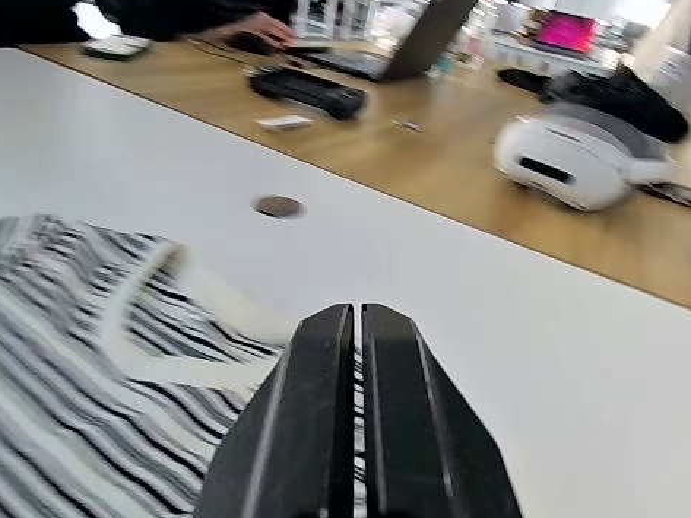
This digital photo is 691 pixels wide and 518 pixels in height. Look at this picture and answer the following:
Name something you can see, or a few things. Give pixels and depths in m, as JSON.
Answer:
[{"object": "wooden desk", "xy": [513, 188], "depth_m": 0.570}]

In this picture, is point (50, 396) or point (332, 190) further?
point (332, 190)

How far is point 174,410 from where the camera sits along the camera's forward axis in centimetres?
22.3

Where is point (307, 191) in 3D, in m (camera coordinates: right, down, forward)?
(-0.039, -0.069, 0.463)

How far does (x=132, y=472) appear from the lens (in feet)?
0.64

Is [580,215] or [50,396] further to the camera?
[580,215]

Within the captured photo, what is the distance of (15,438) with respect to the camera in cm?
20.0

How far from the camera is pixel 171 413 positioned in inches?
8.73

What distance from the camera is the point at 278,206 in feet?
1.41

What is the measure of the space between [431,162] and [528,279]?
267 mm

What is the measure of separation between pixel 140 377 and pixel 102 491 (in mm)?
62

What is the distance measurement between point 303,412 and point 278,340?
0.22 meters

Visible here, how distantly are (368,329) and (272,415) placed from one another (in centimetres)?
2.4

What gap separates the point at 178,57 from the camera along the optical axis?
83.9 cm

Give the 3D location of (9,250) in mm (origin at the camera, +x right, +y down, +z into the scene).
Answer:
(-225, -5, 308)

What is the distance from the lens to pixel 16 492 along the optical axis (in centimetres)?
18.1

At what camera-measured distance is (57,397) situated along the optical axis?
220 mm

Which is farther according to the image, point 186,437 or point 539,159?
point 539,159
